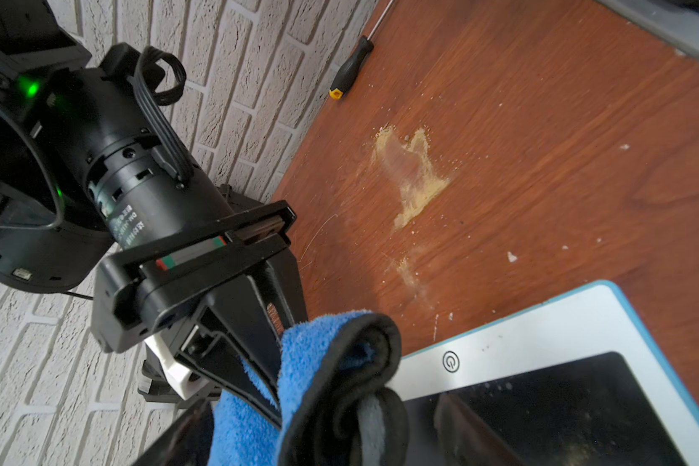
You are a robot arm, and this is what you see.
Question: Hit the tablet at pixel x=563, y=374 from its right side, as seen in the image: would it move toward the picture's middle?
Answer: yes

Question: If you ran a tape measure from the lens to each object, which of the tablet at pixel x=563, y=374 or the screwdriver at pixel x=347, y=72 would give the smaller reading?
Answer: the tablet

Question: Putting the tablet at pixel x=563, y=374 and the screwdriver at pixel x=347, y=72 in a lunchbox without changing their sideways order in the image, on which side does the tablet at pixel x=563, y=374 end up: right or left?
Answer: right

